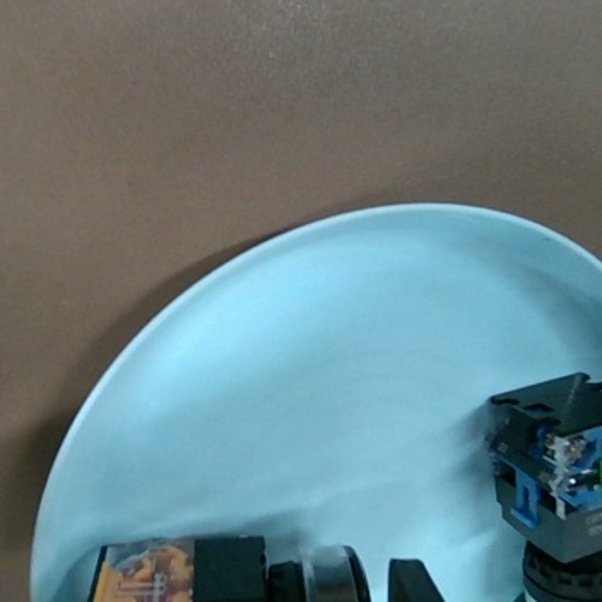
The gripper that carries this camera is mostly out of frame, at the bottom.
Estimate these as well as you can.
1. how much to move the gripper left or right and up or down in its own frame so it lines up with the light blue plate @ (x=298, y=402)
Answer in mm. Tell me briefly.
Move 26 mm to the right and 40 mm up.
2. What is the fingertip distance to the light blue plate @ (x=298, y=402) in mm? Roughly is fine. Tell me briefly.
51 mm.
